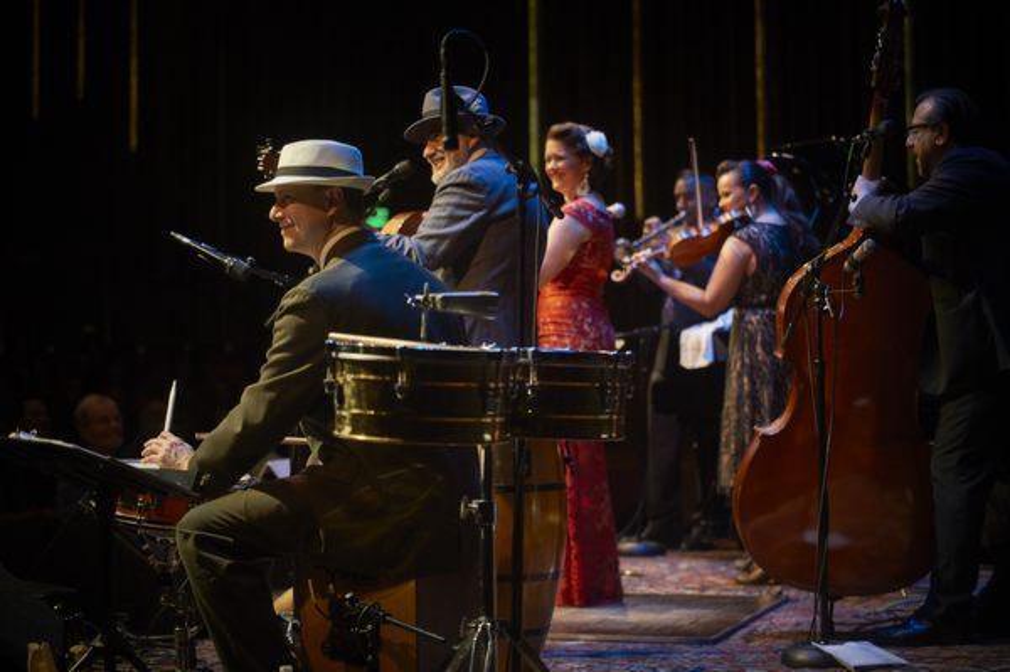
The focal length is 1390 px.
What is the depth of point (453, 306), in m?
2.938
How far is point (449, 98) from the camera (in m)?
3.176
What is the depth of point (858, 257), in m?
4.141
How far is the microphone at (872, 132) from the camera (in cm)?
406.6
